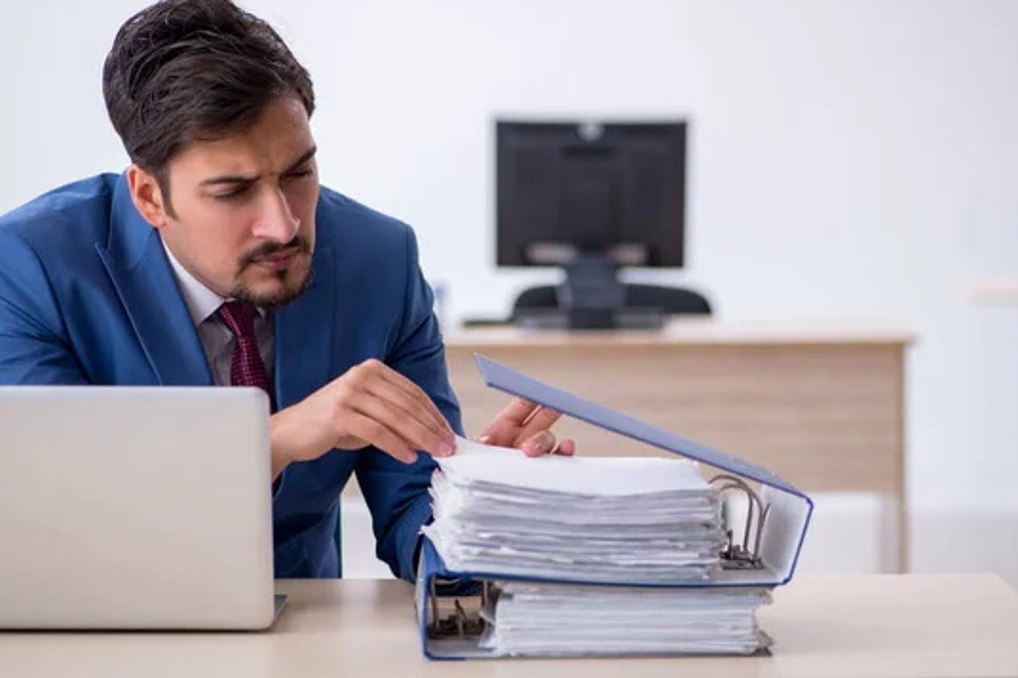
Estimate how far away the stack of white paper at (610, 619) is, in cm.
130.4
